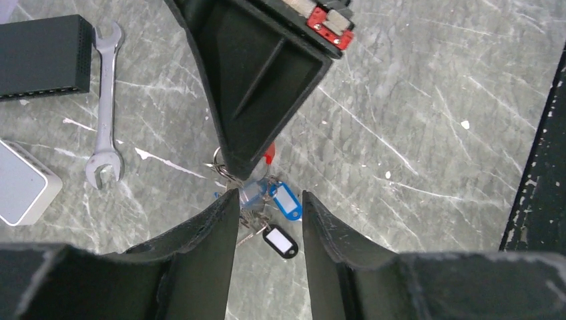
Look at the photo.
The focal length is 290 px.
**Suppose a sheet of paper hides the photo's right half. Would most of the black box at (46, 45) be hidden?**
no

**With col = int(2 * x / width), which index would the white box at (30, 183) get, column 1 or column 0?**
column 0

